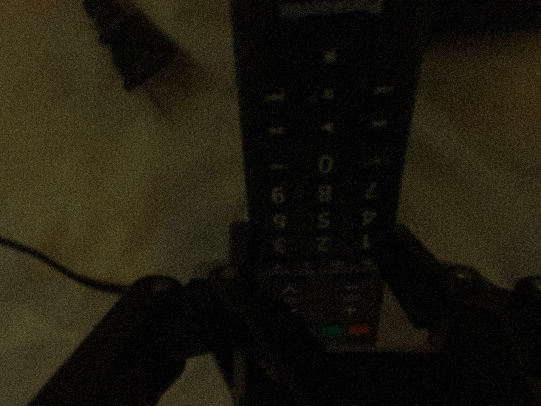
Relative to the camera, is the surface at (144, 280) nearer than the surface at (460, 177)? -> Yes.
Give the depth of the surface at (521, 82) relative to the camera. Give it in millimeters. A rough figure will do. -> 185 mm.
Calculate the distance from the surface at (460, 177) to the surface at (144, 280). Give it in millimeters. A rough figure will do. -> 148 mm.
